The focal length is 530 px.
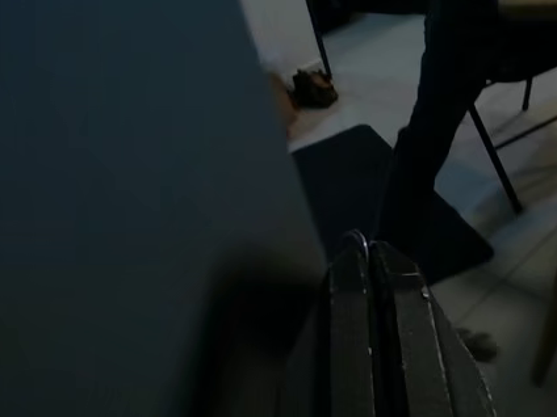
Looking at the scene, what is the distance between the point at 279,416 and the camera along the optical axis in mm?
72

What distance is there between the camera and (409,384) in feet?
0.22

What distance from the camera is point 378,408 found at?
0.227 feet

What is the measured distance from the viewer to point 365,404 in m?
0.07

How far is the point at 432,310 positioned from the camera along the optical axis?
0.08 m

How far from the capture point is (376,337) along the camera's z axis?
0.254 feet
